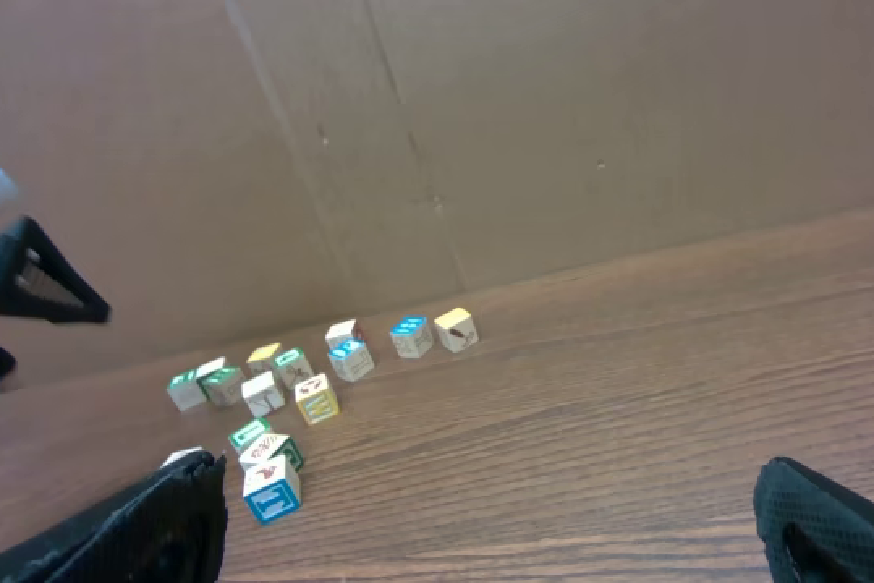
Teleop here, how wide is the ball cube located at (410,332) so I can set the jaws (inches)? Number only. 1.5
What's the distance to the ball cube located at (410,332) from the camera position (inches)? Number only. 20.7
